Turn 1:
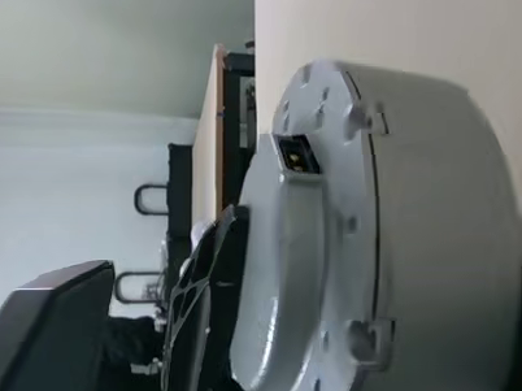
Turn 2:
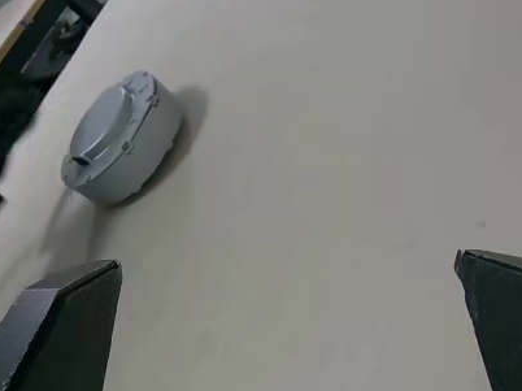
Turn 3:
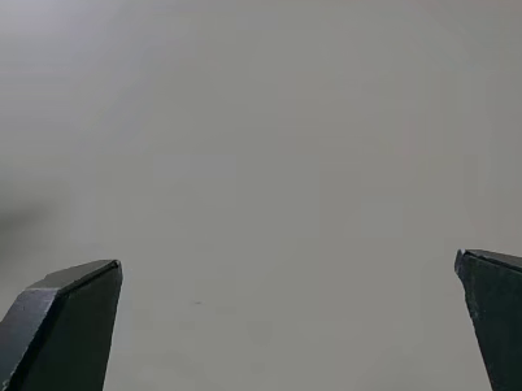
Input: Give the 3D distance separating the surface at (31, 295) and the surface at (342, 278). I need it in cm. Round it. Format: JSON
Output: {"result_cm": 16}
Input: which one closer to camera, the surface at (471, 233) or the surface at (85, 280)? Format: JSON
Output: {"result": "surface at (85, 280)"}
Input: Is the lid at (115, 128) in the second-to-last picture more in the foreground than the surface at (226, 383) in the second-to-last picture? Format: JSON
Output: {"result": false}
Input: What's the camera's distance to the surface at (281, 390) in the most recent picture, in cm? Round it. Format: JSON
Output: {"result_cm": 17}
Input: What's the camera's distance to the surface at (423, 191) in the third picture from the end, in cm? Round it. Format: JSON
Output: {"result_cm": 9}
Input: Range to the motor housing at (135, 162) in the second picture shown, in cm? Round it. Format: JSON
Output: {"result_cm": 29}
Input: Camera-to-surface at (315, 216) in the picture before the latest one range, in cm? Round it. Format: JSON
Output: {"result_cm": 20}
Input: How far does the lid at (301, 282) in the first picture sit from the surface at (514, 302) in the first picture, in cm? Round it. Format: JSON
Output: {"result_cm": 3}
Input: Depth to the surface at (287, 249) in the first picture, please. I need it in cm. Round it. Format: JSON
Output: {"result_cm": 9}
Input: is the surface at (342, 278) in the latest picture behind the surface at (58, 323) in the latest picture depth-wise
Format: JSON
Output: {"result": true}
